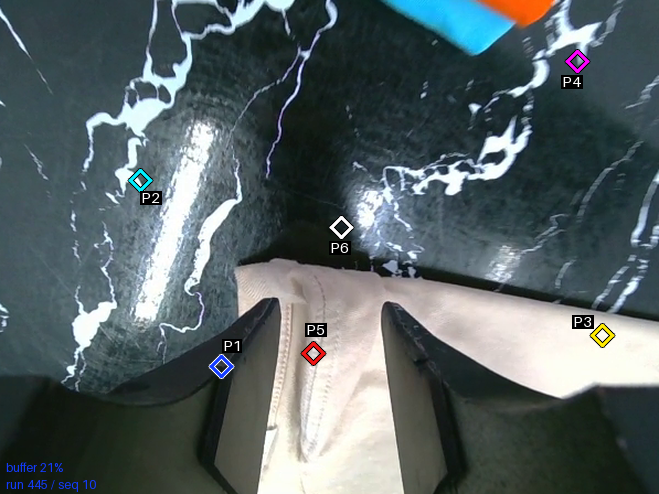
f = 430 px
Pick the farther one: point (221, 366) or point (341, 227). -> Point (341, 227)
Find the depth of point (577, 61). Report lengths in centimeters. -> 17.2 cm
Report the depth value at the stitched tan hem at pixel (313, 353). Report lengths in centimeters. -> 17.1 cm
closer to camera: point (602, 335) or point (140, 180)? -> Point (140, 180)
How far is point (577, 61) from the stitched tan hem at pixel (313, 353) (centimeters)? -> 15.8 cm
